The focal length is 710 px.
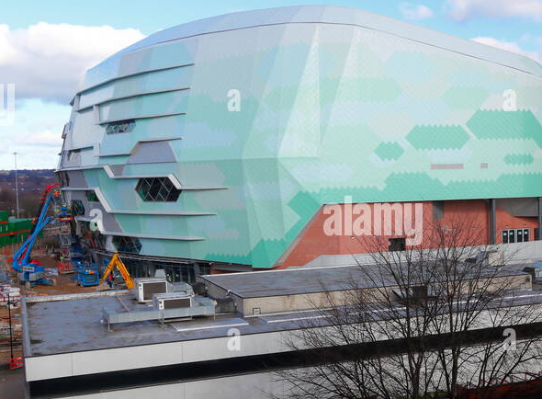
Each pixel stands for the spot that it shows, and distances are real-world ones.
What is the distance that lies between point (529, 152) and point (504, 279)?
25.4 metres

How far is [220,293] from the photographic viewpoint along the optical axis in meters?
32.4

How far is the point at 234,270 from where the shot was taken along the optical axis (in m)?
51.6

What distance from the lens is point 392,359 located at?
18.5 metres

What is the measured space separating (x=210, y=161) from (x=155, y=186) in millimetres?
7834

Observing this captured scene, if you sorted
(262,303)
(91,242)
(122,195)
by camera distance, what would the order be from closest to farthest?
(262,303), (122,195), (91,242)

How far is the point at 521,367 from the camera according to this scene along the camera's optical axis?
2443cm

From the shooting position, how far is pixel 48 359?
2255 cm

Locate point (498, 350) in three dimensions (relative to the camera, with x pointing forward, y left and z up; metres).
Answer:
(22.60, -7.56, -5.01)

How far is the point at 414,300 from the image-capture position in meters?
18.6

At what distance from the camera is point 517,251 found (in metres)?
49.3

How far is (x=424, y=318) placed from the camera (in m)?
18.2

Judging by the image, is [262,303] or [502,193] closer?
[262,303]

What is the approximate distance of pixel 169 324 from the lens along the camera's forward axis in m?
27.2

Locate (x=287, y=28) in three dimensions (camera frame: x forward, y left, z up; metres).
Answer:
(48.08, -1.27, 11.16)

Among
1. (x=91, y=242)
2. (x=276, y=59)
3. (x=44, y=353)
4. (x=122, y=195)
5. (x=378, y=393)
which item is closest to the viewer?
(x=378, y=393)

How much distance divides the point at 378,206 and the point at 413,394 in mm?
32350

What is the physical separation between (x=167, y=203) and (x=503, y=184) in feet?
82.2

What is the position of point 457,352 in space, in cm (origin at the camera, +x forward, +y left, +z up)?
(1644, -446, -367)

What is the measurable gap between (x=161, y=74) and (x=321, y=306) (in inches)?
1259

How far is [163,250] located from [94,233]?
18.7m

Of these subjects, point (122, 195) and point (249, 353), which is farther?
point (122, 195)

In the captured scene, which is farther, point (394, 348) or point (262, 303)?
point (262, 303)
